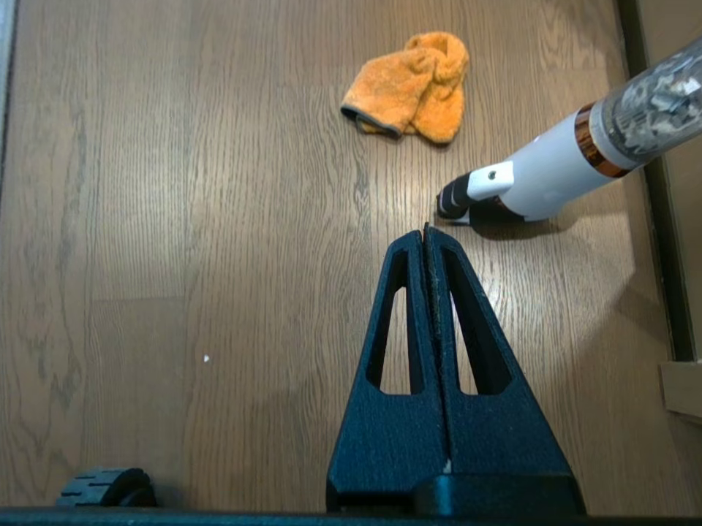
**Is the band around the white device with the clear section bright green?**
No, it's a shiny copper colour.

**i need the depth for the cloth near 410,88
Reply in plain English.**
Its depth is about 24.9 inches.

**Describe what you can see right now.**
My dark gripper fingers are above a brown wood-grain surface, with a crumpled orange cloth and a white device with a clear, debris-filled section beyond them.

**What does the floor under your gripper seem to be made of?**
Wood or wood-look planks

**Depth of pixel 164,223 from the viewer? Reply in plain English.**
Depth: 26.0 inches.

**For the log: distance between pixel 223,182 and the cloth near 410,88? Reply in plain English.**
That's roughly 11.4 inches.

